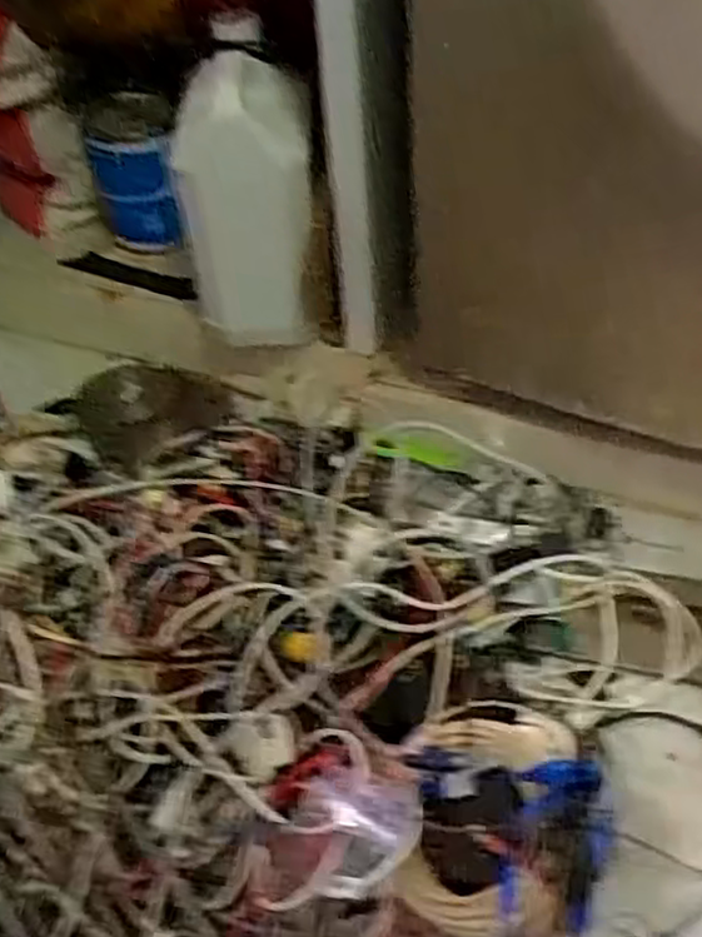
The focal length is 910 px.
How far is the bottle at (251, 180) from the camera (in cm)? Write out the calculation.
Opposite edges: (238, 47), (247, 347)
Real span ≈ 24.1 cm
Apparent span = sqrt((247 - 238)^2 + (347 - 47)^2) = 300 px
Depth = focal length * real span / apparent span = 910 * 24.1 / 300 = 73.1 cm
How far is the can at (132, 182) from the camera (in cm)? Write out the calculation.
Opposite edges: (125, 92), (140, 252)
Real span ≈ 15.4 cm
Apparent span = sqrt((140 - 125)^2 + (252 - 92)^2) = 161 px
Depth = focal length * real span / apparent span = 910 * 15.4 / 161 = 87.0 cm
